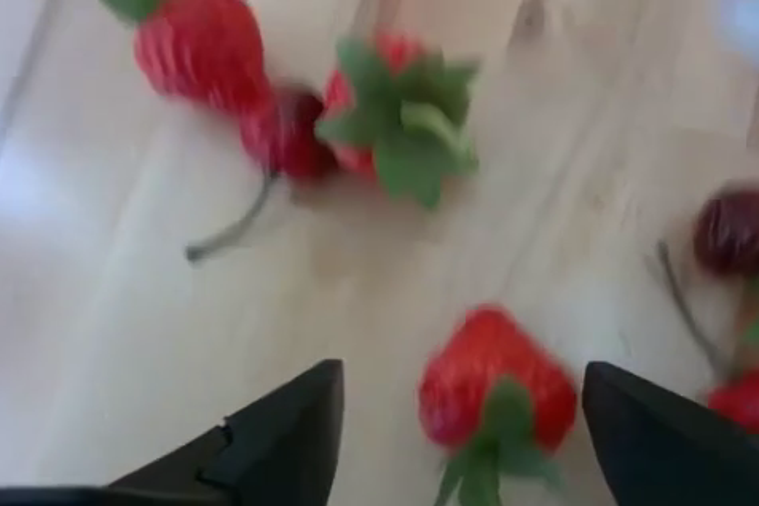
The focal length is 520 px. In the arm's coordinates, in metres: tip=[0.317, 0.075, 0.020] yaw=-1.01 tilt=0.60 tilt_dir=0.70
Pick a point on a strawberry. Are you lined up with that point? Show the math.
Strawberry: at (495, 383)
Where the gripper would land if it went straight down: (466, 382)
Error right in the picture: about 0.006 m
Error up in the picture: about 0.000 m
Picture right, in the arm's axes = (cos(yaw), sin(yaw)) = (cos(-1.01), sin(-1.01)) = (0.532, -0.847)
Picture up, in the arm's axes = (-sin(yaw), cos(yaw)) = (0.847, 0.532)
Move = error right * picture right + error up * picture up = 0.006 * (0.532, -0.847) + 0.000 * (0.847, 0.532) = (0.003, -0.005) m
Goal = tip + move = (0.317, 0.075) + (0.003, -0.005) = (0.320, 0.070) m
Distance to move = sqrt(0.003^2 + (-0.005)^2) = 0.006 m
Lined up (within 0.02 m)? 0.006 < 0.02, so yes
